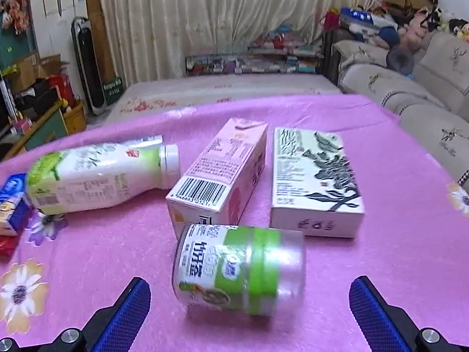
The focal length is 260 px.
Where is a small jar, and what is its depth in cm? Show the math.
Location: (238, 271)
Edge pixels: (174, 264), (304, 275)
Apparent span = √((304 − 174)² + (275 − 264)²) = 130 px
Real span ≈ 6.8 cm
Distance from the camera = focal length × real span / apparent span = 260 × 6.8 / 130 = 13.6 cm
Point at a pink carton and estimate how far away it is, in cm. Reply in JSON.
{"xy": [217, 182], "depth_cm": 16.9}
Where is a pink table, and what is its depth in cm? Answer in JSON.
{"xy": [429, 278], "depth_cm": 17.1}
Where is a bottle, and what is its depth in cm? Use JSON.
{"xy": [100, 180], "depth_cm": 19.0}
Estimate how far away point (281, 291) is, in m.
0.125
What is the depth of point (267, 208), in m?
0.221
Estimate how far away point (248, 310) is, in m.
0.134
